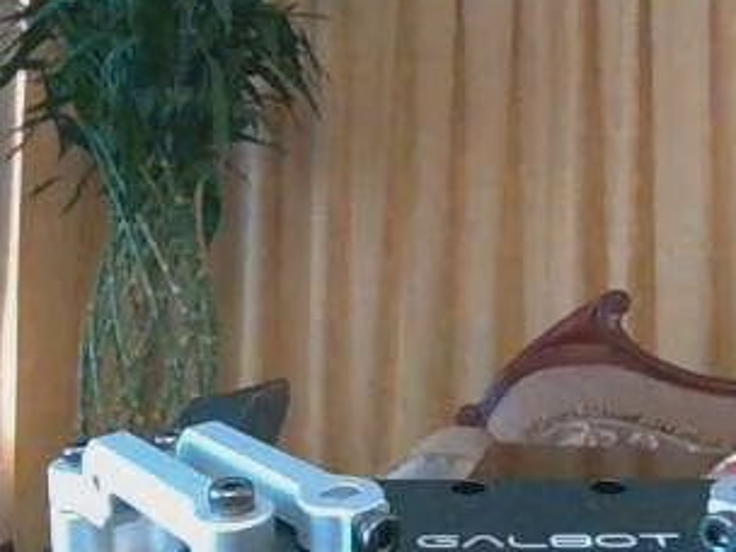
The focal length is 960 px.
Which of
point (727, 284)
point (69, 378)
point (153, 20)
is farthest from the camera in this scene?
point (69, 378)

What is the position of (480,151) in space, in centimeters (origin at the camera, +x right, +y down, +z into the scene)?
(31.9, -35.2, 264.3)

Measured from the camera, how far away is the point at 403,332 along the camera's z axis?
2.738 metres

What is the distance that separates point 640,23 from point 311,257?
1.137 metres

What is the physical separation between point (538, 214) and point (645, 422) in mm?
889

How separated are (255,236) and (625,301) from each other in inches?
45.93

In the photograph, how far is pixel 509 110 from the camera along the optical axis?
261.7 centimetres

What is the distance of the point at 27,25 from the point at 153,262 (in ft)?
1.846

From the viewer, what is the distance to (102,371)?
2244 mm

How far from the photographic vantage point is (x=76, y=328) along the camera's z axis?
2.893m

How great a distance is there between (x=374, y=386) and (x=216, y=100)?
1055 millimetres

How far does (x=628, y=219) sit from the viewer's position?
2.535 m

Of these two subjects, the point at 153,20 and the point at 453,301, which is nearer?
the point at 153,20

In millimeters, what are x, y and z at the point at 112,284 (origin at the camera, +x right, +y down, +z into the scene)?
(-548, 13, 2145)

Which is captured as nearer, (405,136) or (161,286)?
(161,286)

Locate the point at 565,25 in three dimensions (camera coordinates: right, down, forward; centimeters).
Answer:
(55.1, -69.9, 256.5)

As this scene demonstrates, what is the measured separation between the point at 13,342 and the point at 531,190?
160.8 centimetres

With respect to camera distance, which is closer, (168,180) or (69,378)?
(168,180)

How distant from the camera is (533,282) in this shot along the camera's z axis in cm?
262.6

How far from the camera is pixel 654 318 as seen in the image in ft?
8.320

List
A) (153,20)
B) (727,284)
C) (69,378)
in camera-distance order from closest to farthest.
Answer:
1. (153,20)
2. (727,284)
3. (69,378)

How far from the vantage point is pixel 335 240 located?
2751 mm

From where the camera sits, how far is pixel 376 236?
2.732 m
